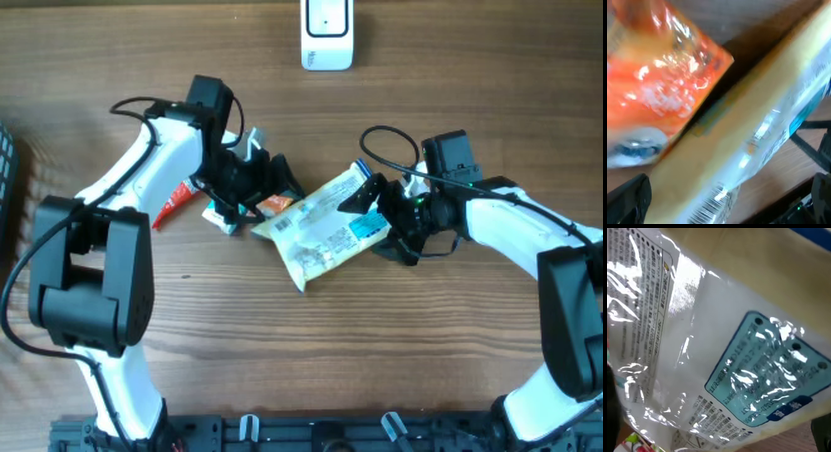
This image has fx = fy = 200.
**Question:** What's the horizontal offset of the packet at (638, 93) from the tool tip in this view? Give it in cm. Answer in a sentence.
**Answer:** Lining my fingers up with the packet at (638, 93) takes a sideways move of 3.5 cm left.

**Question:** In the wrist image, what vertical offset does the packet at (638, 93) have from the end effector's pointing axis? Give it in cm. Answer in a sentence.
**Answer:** In the eye-in-hand camera, the up/down gap between the gripper's aim and the packet at (638, 93) is 4.4 cm up.

